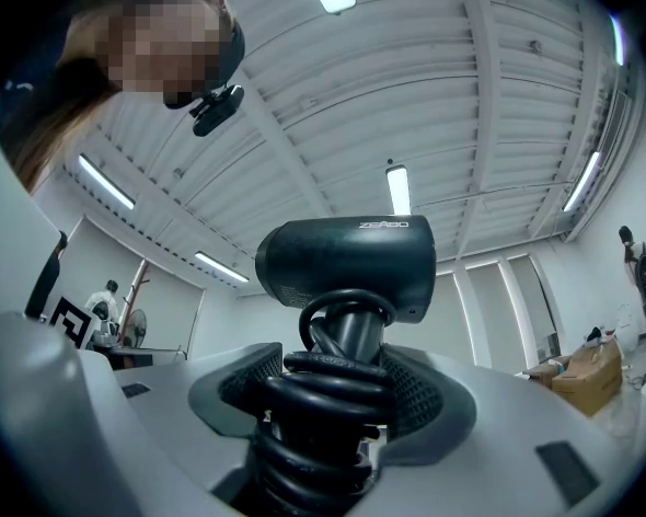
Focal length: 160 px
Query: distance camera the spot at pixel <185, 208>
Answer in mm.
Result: About 2528 mm from the camera.
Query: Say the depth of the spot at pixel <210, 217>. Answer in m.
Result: The depth is 2.732 m.
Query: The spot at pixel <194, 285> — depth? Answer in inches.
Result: It's about 179.0 in away.
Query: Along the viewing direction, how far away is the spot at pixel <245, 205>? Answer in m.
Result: I'd estimate 2.534 m.
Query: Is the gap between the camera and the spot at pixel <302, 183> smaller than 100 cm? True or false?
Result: false
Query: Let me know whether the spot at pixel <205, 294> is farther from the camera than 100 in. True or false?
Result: true
